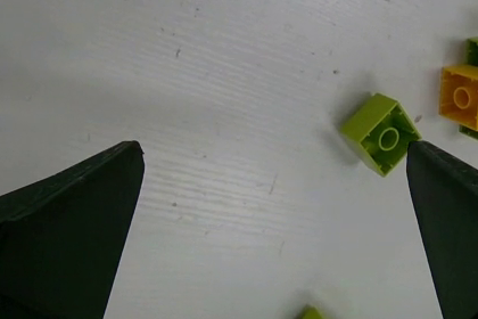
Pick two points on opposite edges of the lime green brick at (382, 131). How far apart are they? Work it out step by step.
Real size ≈ 3.4 cm
Edges: (359, 155), (403, 111)
Apparent size = sqrt((403 - 359)^2 + (155 - 111)^2) = 62 px
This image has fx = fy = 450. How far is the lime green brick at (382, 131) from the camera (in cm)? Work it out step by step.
Depth = focal length * real size / apparent size = 450 * 3.4 / 62 = 24.7 cm
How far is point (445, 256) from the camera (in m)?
0.116
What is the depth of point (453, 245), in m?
0.110
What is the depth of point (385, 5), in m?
0.242
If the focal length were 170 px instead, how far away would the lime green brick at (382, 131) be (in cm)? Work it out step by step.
Depth = focal length * real size / apparent size = 170 * 3.4 / 62 = 9.3 cm
